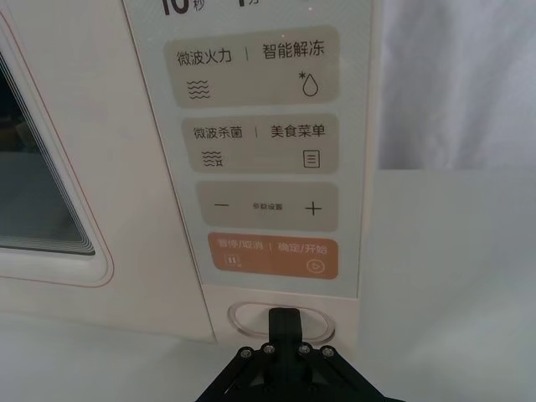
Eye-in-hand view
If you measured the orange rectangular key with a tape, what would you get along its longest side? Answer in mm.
59 millimetres.
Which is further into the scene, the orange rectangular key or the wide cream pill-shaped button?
The wide cream pill-shaped button.
